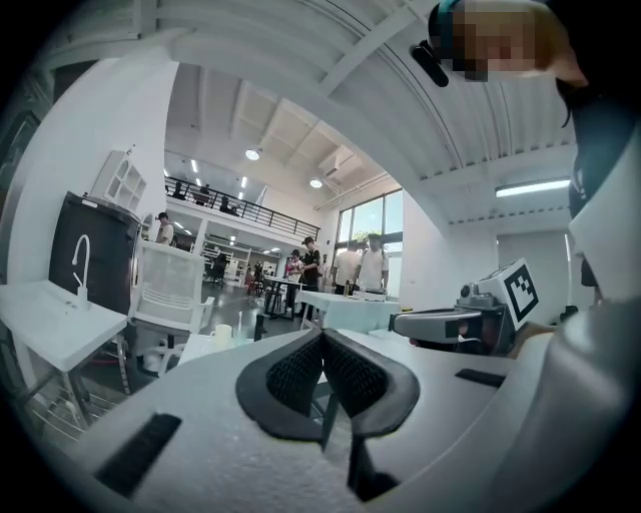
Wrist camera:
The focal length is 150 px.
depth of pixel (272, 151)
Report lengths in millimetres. Around 5305 mm
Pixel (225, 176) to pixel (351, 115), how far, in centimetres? Around 618.3 cm
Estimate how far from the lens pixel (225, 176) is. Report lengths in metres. Around 5.262 m
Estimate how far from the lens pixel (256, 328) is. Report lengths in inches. Around 28.7 in
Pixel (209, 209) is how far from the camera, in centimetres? Around 471.1 cm
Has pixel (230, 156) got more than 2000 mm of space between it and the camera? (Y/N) Y
